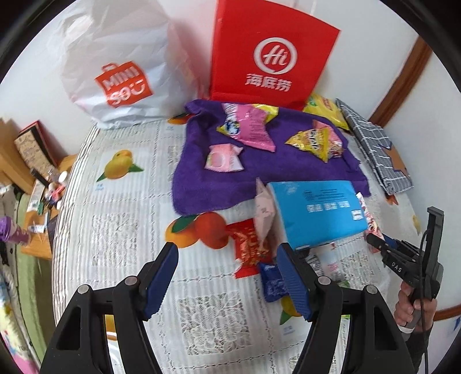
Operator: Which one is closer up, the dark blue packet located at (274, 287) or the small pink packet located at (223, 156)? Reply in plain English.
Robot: In this photo, of the dark blue packet located at (274, 287) and the small pink packet located at (223, 156), the one closer to the camera is the dark blue packet.
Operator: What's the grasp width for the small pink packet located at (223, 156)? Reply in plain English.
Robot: The real width of the small pink packet located at (223, 156) is roughly 1.8 inches.
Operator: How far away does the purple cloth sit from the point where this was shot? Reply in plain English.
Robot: The z-distance from the camera to the purple cloth is 8.6 inches.
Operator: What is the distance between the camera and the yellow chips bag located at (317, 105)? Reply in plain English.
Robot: The yellow chips bag located at (317, 105) has a depth from the camera of 14.9 inches.
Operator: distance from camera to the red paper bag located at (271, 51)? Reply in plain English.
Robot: The distance between the camera and the red paper bag located at (271, 51) comes out to 9.3 inches.
